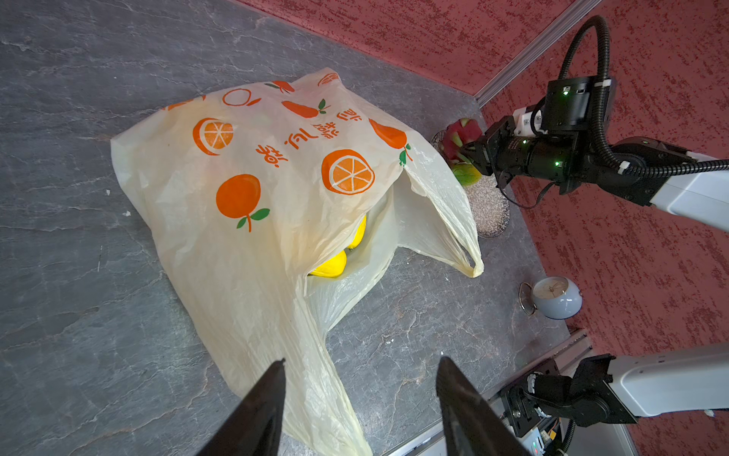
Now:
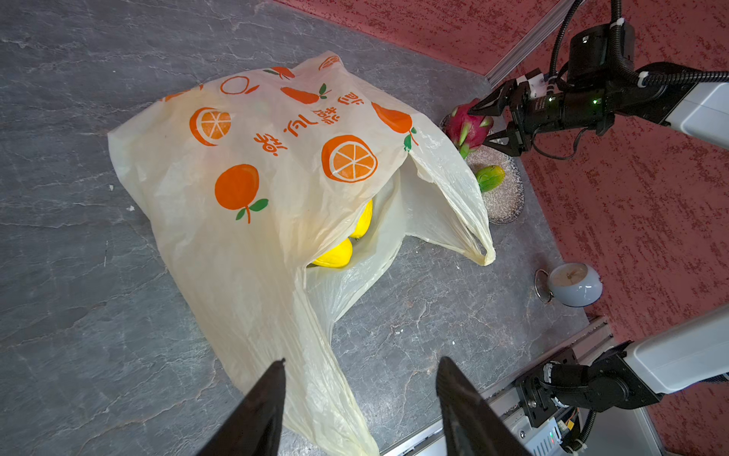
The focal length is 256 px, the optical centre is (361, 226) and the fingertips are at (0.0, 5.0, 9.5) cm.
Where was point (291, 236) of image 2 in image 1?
[292, 245]
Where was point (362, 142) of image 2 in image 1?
[360, 157]
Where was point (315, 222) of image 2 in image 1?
[315, 232]
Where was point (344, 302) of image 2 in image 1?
[337, 311]
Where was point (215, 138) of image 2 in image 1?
[218, 148]
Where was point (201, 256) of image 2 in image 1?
[202, 263]
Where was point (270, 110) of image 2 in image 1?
[271, 122]
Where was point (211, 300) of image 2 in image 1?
[211, 306]
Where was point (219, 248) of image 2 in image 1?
[219, 255]
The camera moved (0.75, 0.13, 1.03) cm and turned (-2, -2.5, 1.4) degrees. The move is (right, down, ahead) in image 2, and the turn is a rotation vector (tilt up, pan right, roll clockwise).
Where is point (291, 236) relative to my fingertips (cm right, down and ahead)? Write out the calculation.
Match in image 1: (292, 245)
Lens distortion: small
Without the rotation = (292, 245) rotated by (2, 2.5, -1.4) degrees = (304, 237)
Parallax in x = 304 − 291 = 13 px
Pixels from centre = 304 − 361 = -57 px
Depth = (focal length × move right − pixels from centre × move ahead) / parallax = (256 × 0.75 − (-57) × 1.03) / 13 = (192 − (-58.71)) / 13 = 250.71 / 13 = 19.3 cm
Right of the camera = (x − centre x) × depth / focal length = (291 − 361) × 19.3 / 256 = -5.3 cm
Down from the camera = (y − centre y) × depth / focal length = (236 − 226) × 19.3 / 256 = 0.8 cm
Offset = (right, down, depth) − fingertips = (-5.3, 0.8, 19.3) − (0.0, 5.0, 9.5) = (-5.3, -4.2, 9.8) cm
Between the fingers? no
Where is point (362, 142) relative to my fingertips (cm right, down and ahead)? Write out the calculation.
Match in image 1: (360, 157)
Lens distortion: small
Without the rotation = (360, 157) rotated by (2, 2.5, -1.4) degrees = (369, 147)
Parallax in x = 369 − 362 = 7 px, too small to triangulate
Depth ≈ 25.5 cm
Right of the camera ≈ 0.1 cm
Down from the camera ≈ -7.8 cm
Offset = (right, down, depth) − fingertips = (0.1, -7.8, 25.5) − (0.0, 5.0, 9.5) = (0.1, -12.8, 16.0) cm
Between the fingers? no
